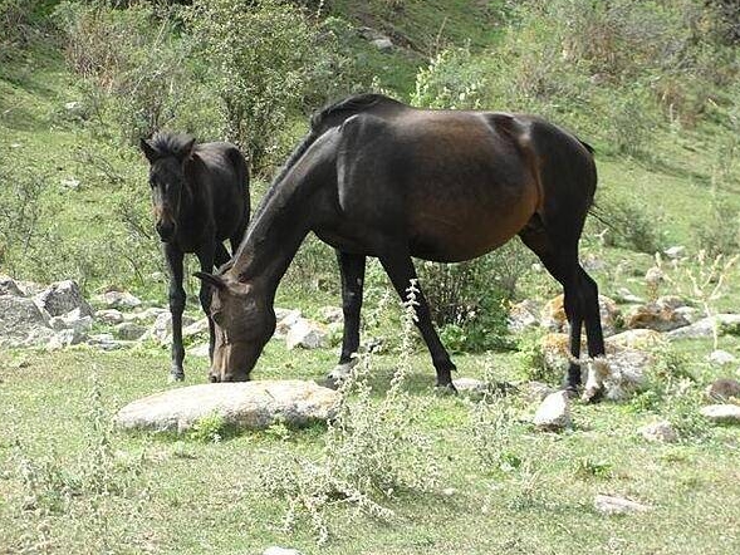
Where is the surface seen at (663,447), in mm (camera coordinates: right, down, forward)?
(1986, 1150, 8276)

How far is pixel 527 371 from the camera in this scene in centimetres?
1087

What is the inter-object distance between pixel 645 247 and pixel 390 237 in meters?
12.0

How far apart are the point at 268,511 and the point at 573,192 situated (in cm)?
535

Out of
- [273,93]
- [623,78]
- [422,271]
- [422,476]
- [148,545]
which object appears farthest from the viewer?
[623,78]

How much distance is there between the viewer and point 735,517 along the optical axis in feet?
22.1

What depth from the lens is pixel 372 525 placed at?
21.3 feet

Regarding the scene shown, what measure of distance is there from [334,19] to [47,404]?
20170mm

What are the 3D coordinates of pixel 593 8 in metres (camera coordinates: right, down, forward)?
(6.65, -8.02, 36.43)

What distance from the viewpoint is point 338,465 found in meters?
6.83

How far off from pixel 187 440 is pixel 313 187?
2835 millimetres

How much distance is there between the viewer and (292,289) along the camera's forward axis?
1680 cm

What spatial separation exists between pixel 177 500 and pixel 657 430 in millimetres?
3531

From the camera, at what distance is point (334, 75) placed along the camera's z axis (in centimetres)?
2676

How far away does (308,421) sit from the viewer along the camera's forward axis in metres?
8.31

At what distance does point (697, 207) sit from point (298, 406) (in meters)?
18.5

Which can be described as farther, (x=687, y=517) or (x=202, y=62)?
(x=202, y=62)

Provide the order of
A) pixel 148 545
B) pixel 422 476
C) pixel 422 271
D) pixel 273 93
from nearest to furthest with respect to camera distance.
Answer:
1. pixel 148 545
2. pixel 422 476
3. pixel 422 271
4. pixel 273 93

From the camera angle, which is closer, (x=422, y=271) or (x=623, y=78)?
(x=422, y=271)

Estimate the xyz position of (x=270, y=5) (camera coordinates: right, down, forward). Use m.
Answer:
(-1.76, -4.83, 21.73)

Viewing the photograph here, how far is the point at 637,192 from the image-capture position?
84.1 feet

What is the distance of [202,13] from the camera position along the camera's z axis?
22931 mm

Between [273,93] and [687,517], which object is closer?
[687,517]
